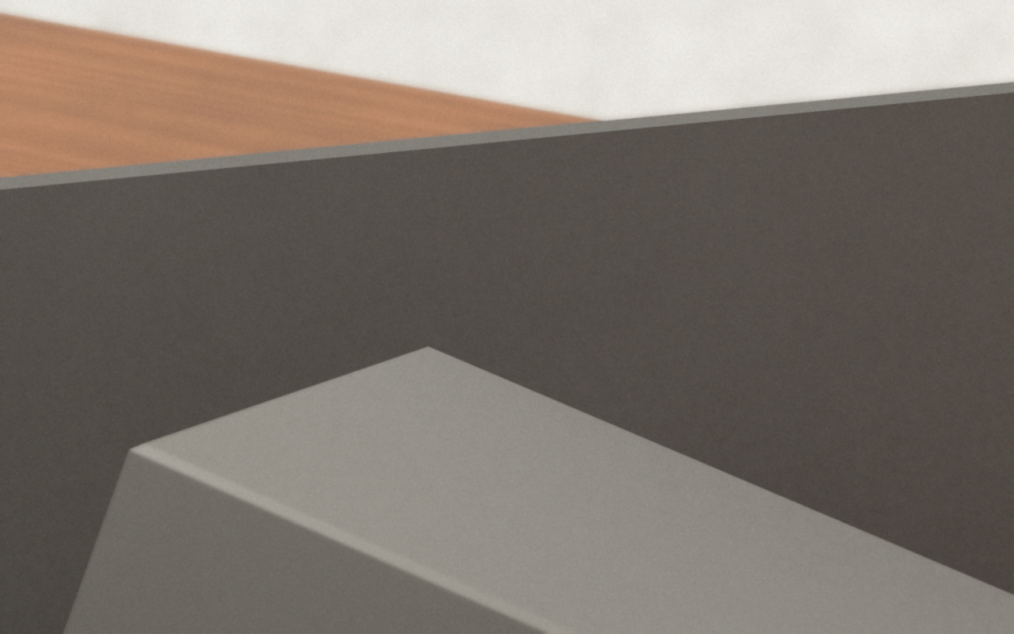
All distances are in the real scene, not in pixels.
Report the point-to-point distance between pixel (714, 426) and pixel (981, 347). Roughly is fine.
A string stretched from pixel (714, 426) to pixel (981, 347) would measure 4 cm.
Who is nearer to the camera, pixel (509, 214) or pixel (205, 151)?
Checking pixel (509, 214) against pixel (205, 151), the one with less depth is pixel (509, 214).
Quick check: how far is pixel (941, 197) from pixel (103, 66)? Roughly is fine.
In the real scene, pixel (941, 197) and pixel (103, 66) are separated by 51 cm, point to point.
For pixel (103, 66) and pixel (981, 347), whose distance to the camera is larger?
When pixel (103, 66) and pixel (981, 347) are compared by camera distance, the farther is pixel (103, 66).
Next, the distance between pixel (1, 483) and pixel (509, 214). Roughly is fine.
Pixel (1, 483) and pixel (509, 214) are 7 cm apart.
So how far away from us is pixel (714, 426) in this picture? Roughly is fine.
The estimated depth of pixel (714, 426) from the camera is 51 cm.
